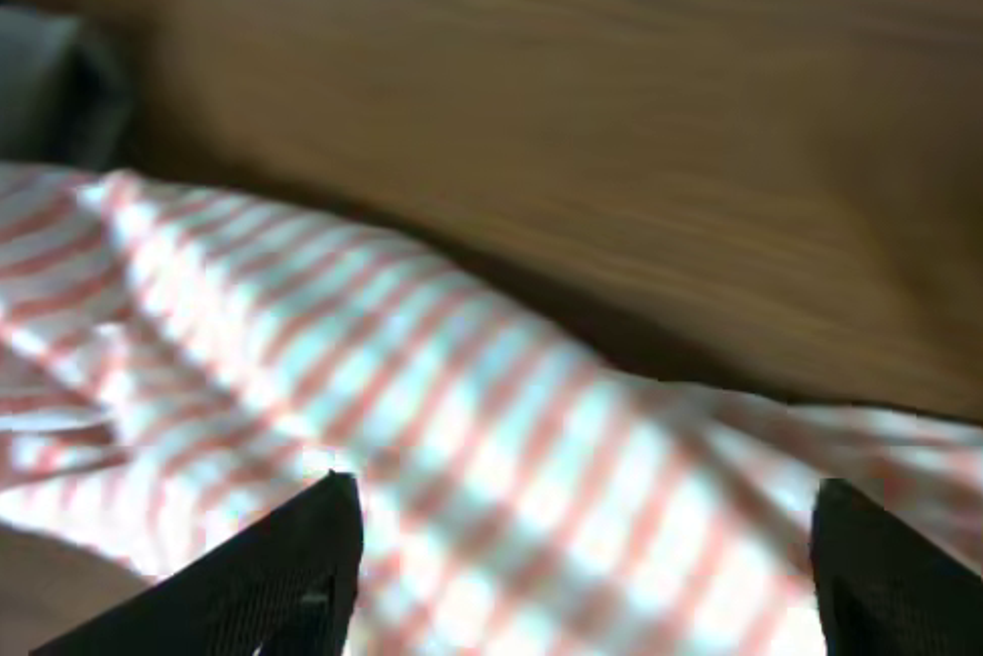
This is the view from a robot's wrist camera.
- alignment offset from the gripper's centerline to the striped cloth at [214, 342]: 16.6 cm left, 6.9 cm down
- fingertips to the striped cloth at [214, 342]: 25.4 cm
